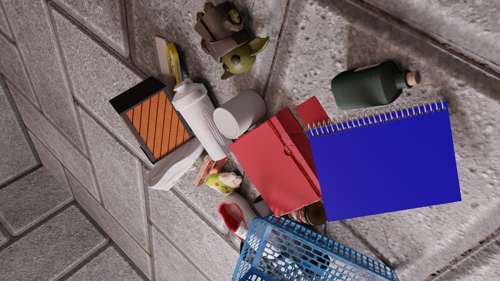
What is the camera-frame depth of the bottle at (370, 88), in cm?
57.2
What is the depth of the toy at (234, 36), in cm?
73.7
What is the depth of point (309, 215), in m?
0.82
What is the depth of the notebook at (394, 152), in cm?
57.4
